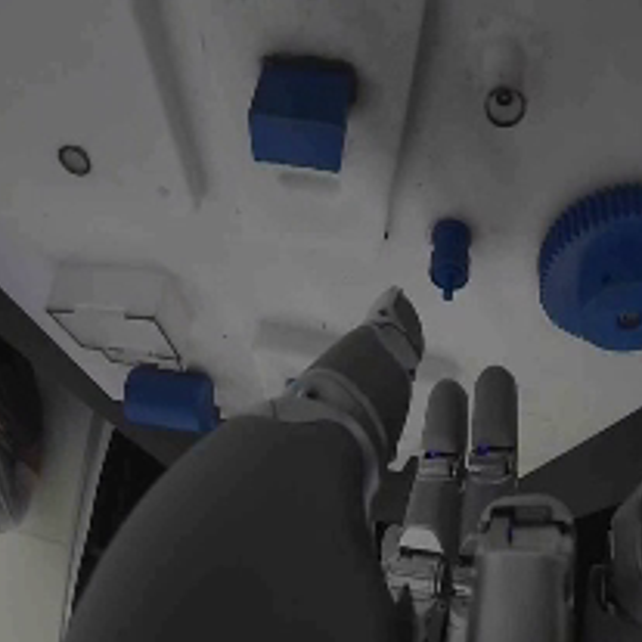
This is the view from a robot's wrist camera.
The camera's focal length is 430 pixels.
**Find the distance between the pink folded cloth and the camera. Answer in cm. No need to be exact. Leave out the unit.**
Can't see any pink folded cloth

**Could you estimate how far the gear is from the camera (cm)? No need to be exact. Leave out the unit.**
10

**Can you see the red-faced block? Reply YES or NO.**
NO

